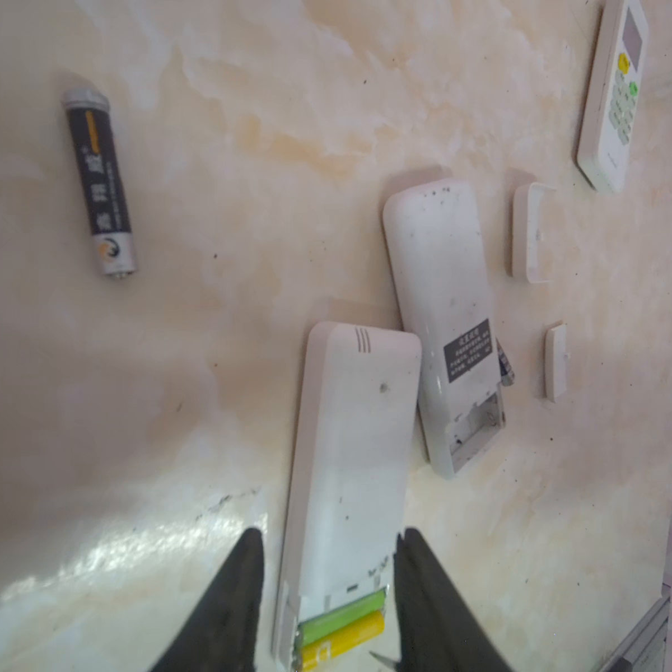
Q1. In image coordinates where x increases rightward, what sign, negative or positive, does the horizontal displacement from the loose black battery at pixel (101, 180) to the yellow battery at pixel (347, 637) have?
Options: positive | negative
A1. positive

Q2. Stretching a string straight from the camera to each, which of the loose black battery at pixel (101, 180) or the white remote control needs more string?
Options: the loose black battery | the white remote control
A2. the white remote control

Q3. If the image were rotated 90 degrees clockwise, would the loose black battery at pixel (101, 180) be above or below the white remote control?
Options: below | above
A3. above

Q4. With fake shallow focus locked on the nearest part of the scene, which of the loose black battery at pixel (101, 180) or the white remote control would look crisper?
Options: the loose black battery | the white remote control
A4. the loose black battery

